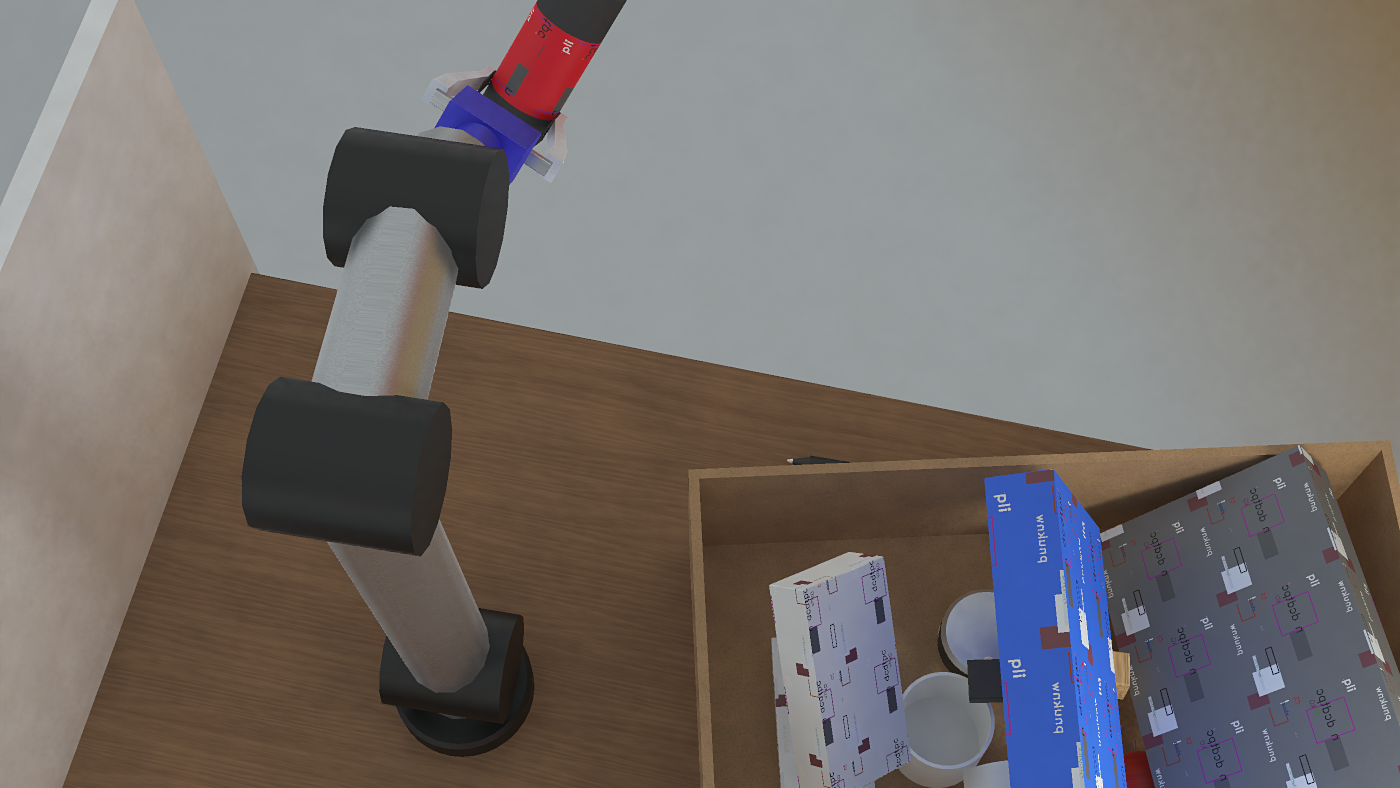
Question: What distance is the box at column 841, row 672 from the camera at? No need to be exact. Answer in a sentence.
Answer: It's about 5 ft away.

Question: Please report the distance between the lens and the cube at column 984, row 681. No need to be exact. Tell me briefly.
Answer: Maybe 5 ft.

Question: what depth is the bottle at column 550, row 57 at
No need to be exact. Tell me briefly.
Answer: Close to 5 ft.

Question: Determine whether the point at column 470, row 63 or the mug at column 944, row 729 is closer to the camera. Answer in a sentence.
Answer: It looks like the mug at column 944, row 729 is nearer.

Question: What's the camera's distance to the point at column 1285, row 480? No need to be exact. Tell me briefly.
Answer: Depth: 5 ft.

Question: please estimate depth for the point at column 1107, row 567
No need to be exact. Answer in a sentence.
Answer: It's roughly 5 ft from the lens.

